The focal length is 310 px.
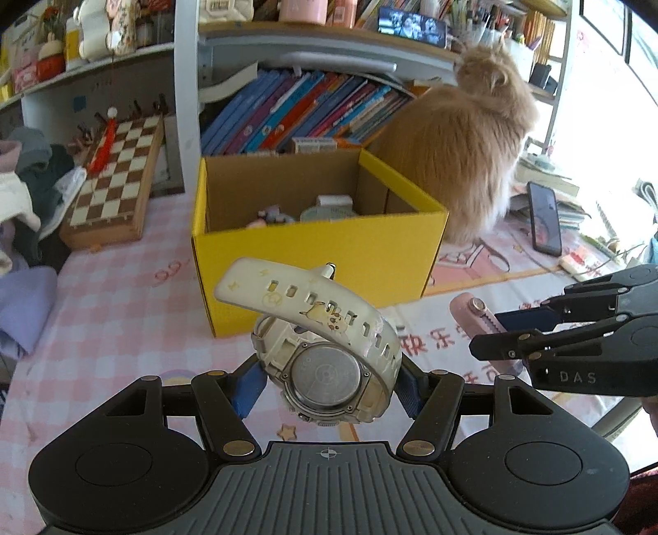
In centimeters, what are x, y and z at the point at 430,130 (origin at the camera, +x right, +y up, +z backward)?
(14.5, 22.2, -38.9)

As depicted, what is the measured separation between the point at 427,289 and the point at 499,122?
29.9cm

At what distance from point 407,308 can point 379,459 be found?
0.964 feet

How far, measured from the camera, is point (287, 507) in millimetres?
43

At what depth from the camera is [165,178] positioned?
563mm

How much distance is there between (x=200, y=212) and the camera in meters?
0.263

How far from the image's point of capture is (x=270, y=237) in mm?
231

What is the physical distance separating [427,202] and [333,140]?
380mm

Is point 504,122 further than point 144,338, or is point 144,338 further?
point 504,122

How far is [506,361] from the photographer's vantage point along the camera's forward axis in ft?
0.534

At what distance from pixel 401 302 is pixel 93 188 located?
0.501 metres

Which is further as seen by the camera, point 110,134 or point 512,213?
point 512,213

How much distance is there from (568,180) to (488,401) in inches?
29.34

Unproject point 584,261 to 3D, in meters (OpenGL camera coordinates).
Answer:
(0.539, 0.048, -0.485)

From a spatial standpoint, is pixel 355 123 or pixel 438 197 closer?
pixel 438 197

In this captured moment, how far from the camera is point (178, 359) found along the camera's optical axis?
258mm

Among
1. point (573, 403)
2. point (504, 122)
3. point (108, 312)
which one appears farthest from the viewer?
point (504, 122)

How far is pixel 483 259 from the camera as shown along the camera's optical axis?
1.442 feet

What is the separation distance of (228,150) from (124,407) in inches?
24.34

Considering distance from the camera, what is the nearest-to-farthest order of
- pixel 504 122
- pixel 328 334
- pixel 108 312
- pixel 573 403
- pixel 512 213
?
pixel 328 334
pixel 573 403
pixel 108 312
pixel 504 122
pixel 512 213

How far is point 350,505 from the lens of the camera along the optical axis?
1.74 inches

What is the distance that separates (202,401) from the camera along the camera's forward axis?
0.079 m

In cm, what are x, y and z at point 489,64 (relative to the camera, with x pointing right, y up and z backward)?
(24.8, 34.3, -33.9)
